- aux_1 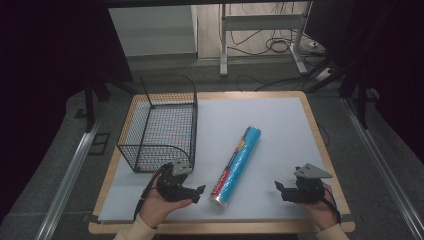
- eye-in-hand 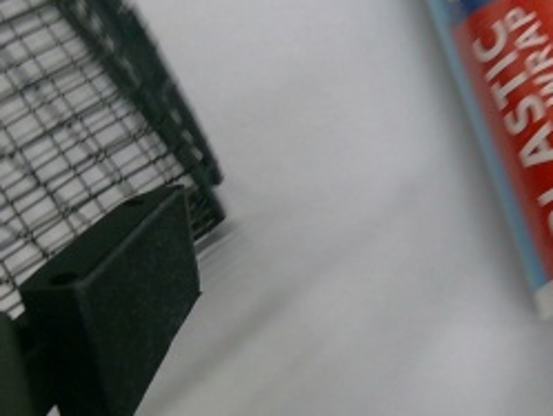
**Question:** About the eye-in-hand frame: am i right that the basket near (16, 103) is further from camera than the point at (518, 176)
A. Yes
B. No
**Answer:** A.

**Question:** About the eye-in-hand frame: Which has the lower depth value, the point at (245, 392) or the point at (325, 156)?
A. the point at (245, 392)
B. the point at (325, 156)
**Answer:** A.

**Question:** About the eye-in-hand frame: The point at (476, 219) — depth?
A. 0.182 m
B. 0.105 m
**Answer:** A.

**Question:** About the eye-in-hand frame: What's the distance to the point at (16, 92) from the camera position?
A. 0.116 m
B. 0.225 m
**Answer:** B.

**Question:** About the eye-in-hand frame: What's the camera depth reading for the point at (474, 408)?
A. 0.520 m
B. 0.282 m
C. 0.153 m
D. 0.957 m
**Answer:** C.

